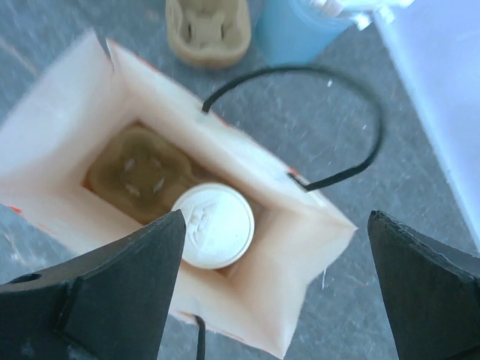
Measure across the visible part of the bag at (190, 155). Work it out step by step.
True size ≈ 21.9 cm
Edge pixels: (45, 72), (346, 246)
Size in the image = sqrt((346 - 45)^2 + (246 - 72)^2) = 348 px
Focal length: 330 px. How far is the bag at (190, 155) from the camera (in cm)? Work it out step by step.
Depth = focal length * true size / size in the image = 330 * 21.9 / 348 = 20.8 cm
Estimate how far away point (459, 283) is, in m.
0.075
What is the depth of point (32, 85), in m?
0.401
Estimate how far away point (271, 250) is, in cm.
32.6
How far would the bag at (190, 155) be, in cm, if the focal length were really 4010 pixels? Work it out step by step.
Depth = focal length * true size / size in the image = 4010 * 21.9 / 348 = 252.4 cm
